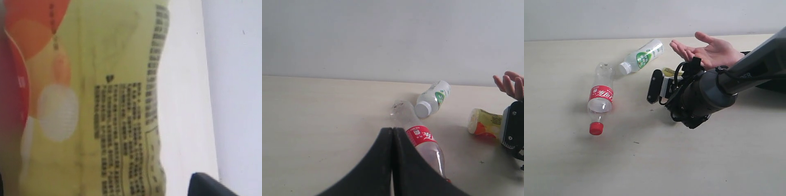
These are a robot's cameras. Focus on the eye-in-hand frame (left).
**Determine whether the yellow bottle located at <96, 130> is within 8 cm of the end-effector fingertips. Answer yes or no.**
Yes.

